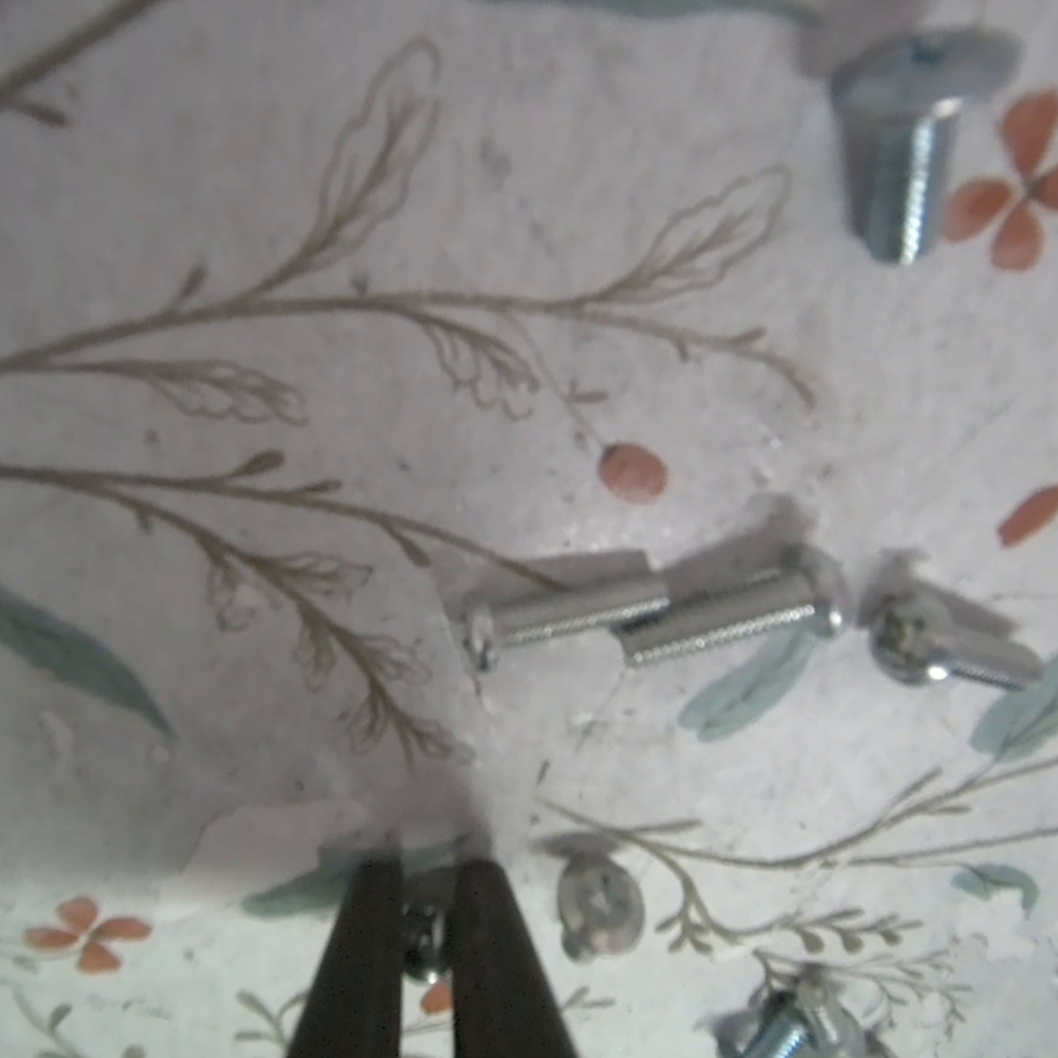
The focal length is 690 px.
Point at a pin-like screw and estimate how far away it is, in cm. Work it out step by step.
Position in the image: (800, 594)
Edge pixels: (655, 616), (845, 588)
Apparent size = √((845 − 655)² + (616 − 588)²) = 192 px
Actual size ≈ 2.3 cm
Distance = focal length × actual size ÷ apparent size = 690 × 2.3 ÷ 192 = 8.3 cm
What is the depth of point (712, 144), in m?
0.058
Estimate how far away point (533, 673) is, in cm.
8.1
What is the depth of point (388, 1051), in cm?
7.3
